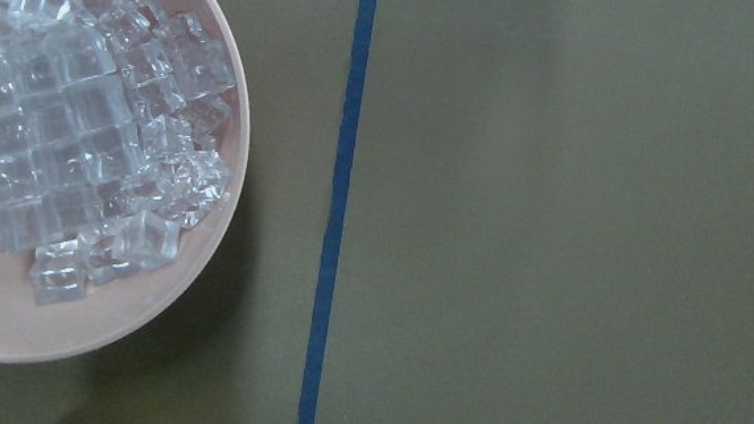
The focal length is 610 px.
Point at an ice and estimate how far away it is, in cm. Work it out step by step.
Position in the image: (57, 272)
Edges: (53, 244), (62, 300)
Size in pixels = sqrt((62 - 53)**2 + (300 - 244)**2) = 57 px
True size ~ 2.8 cm
Depth = focal length * true size / size in pixels = 610 * 2.8 / 57 = 30.0 cm
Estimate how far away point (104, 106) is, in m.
0.293
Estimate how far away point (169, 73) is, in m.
0.301
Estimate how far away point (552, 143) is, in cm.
34.4
